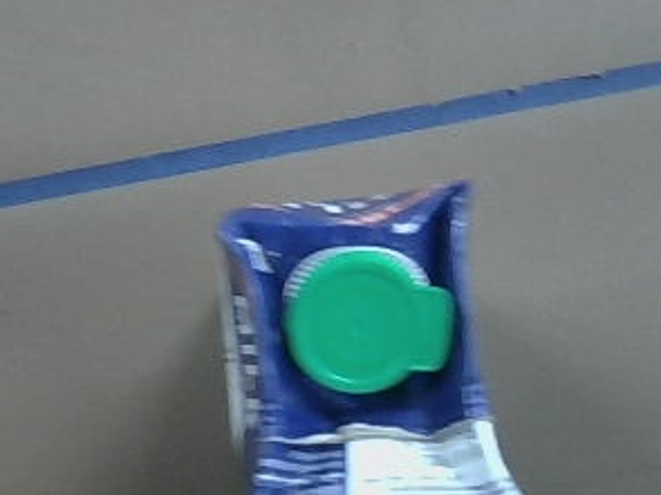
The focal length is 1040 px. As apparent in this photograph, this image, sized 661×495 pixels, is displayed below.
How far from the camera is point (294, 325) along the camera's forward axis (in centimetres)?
24.4

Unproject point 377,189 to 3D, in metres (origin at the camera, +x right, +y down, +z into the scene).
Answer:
(0.019, -0.023, 0.422)

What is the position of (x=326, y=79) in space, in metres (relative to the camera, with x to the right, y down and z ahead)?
(-0.002, -0.066, 0.424)

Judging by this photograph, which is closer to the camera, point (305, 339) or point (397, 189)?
point (305, 339)

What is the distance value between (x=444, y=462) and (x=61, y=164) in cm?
23.7

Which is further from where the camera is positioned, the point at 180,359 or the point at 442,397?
the point at 180,359

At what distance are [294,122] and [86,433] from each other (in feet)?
0.49

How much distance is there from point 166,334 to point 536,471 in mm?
158

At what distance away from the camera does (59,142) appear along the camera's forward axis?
416 millimetres

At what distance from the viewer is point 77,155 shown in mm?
416

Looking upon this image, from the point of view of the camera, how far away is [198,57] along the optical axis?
0.42m

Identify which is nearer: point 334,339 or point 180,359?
point 334,339

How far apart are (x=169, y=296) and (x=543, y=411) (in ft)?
0.52

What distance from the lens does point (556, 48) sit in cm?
43.1

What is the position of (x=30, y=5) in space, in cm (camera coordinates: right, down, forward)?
(-11.8, -9.5, 42.0)

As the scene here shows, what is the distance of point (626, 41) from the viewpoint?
43.3 centimetres

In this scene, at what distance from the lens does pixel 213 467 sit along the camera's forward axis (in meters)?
0.41

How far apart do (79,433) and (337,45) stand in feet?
0.61

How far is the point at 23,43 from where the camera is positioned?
16.47 inches

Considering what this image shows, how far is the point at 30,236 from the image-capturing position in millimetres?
412

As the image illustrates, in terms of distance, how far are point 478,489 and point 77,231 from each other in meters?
0.23
